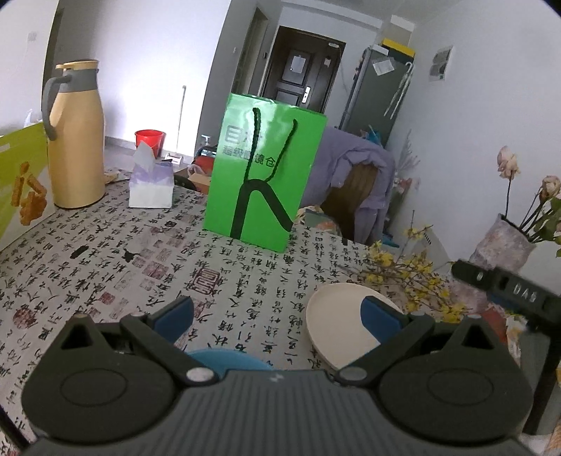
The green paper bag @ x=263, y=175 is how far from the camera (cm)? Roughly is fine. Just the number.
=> 48
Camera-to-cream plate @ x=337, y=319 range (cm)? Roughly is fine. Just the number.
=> 43
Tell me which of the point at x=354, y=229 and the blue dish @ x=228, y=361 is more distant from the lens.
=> point at x=354, y=229
